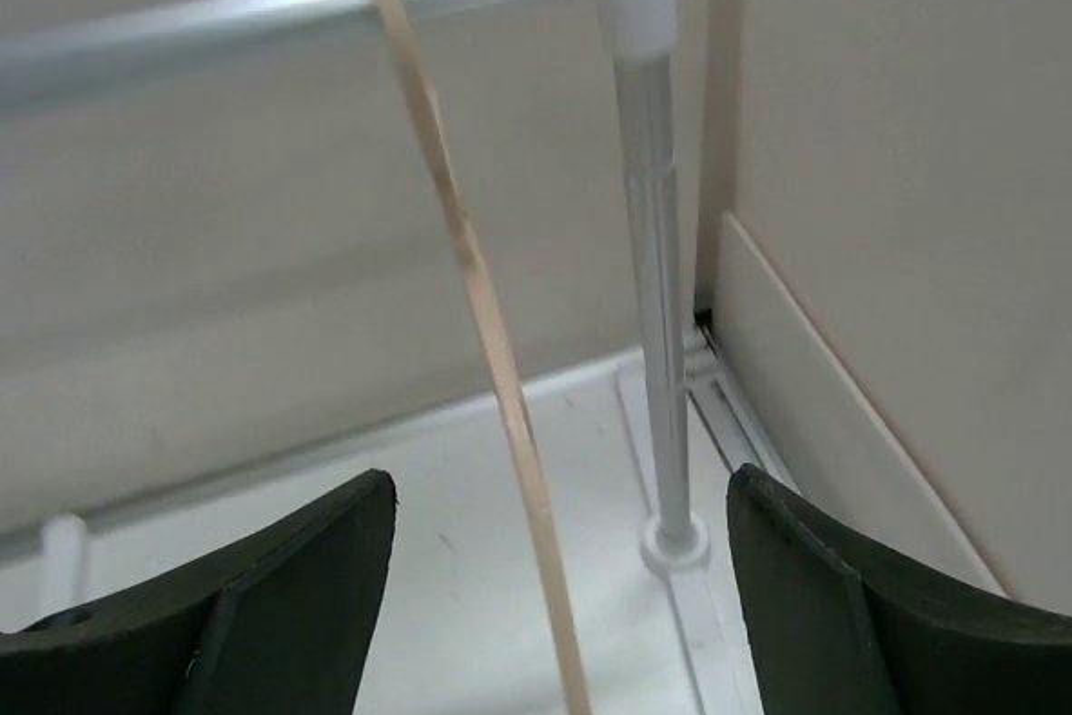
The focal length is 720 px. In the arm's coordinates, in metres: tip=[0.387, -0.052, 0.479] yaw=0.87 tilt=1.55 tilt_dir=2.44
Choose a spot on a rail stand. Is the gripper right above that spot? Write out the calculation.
Rail stand: pixel (653, 274)
Going straight down, the gripper lands: below the image
Gap right in the image ≈ 0.029 m
Gap up in the image ≈ 0.162 m
Image right, in the arm's axes = (cos(yaw), sin(yaw)) = (cos(0.87), sin(0.87)) = (0.645, 0.764)
Image up, in the arm's axes = (-sin(yaw), cos(yaw)) = (-0.764, 0.645)
Move = gap right * image right + gap up * image up = 0.029 * (0.645, 0.764) + 0.162 * (-0.764, 0.645) = (-0.105, 0.127) m
New position = tip + move = (0.387, -0.052) + (-0.105, 0.127) = (0.282, 0.075) m
Distance to move = sqrt((-0.105)^2 + 0.127^2) = 0.165 m
Lined up (within 0.02 m)? 0.165 >= 0.02, so no
